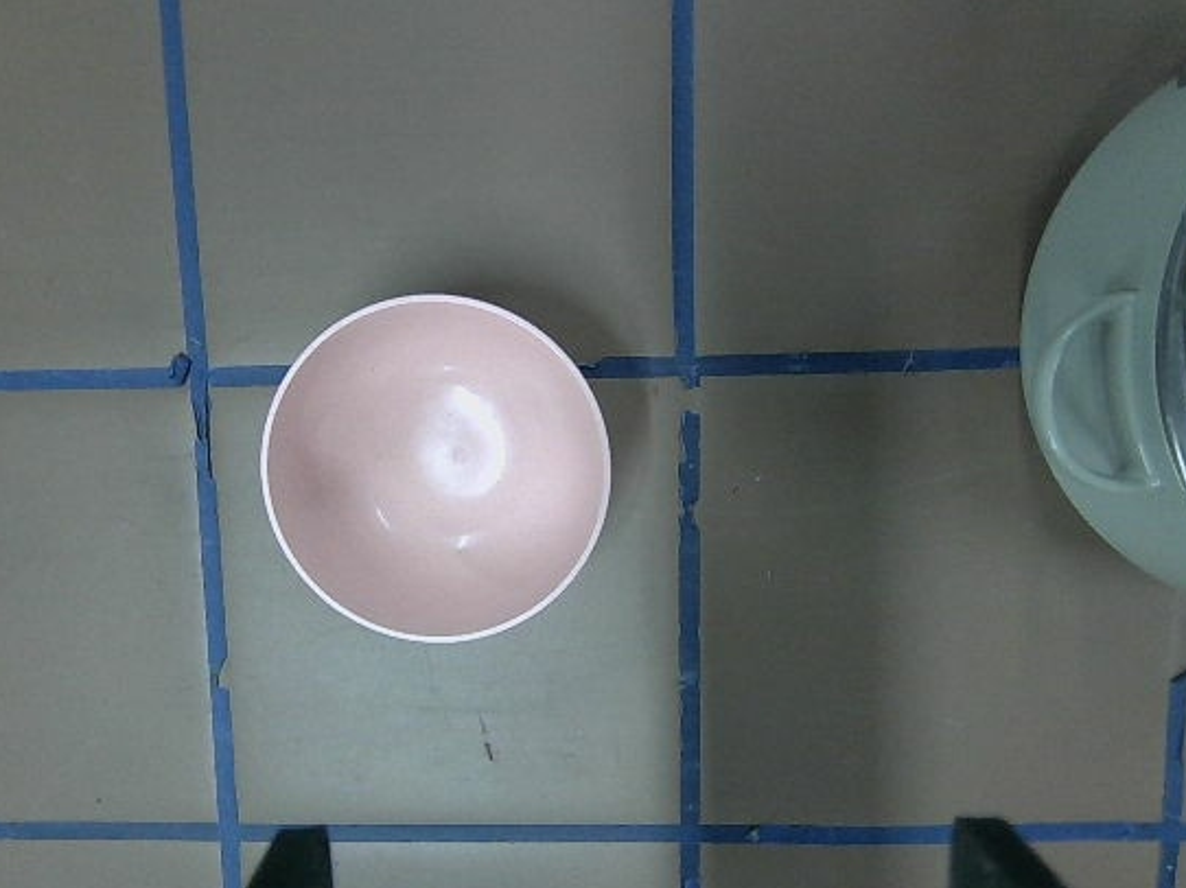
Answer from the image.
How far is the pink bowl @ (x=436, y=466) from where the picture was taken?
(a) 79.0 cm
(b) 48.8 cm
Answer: (b) 48.8 cm
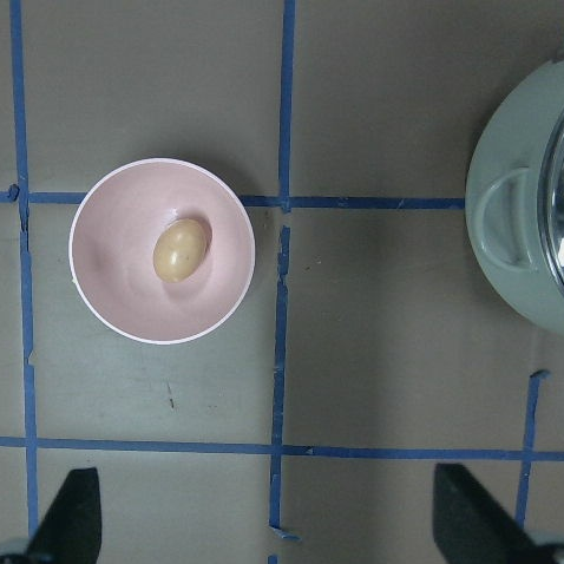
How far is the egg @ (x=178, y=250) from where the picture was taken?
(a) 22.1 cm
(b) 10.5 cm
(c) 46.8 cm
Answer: (c) 46.8 cm
